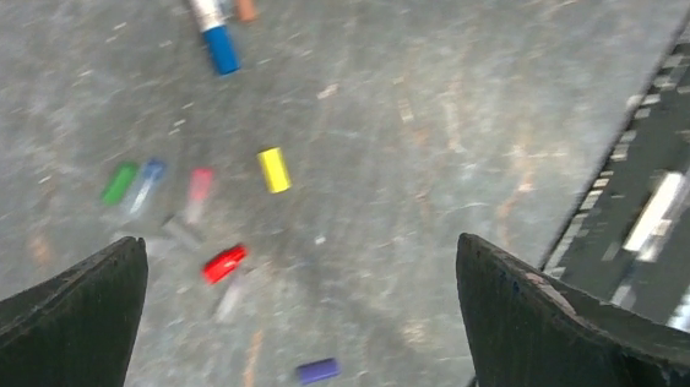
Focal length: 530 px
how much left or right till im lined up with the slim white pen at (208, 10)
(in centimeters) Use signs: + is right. -6.2
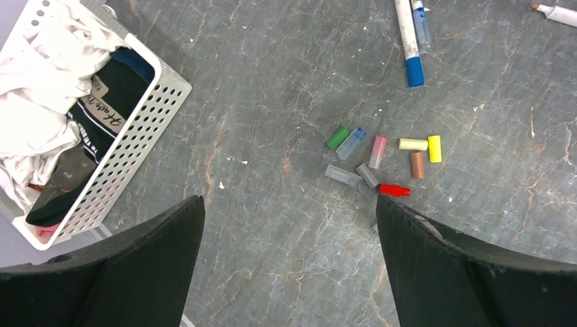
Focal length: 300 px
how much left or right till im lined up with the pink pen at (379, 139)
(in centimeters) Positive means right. 10.5
